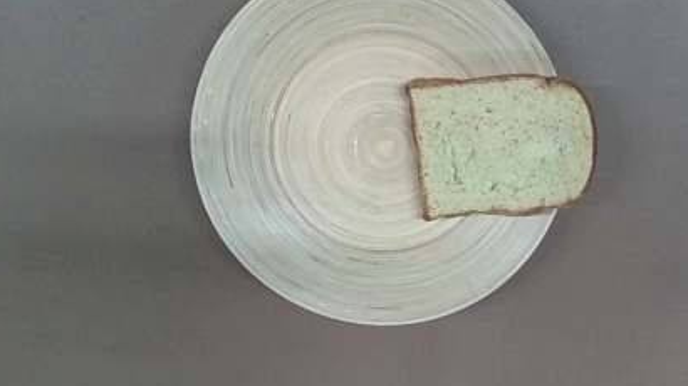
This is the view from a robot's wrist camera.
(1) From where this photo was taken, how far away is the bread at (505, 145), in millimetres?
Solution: Approximately 512 millimetres
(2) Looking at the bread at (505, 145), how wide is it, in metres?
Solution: Approximately 0.141 metres
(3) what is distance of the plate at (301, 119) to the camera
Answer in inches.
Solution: Approximately 21.4 inches
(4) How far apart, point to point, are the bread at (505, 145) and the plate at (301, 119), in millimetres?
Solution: Approximately 171 millimetres
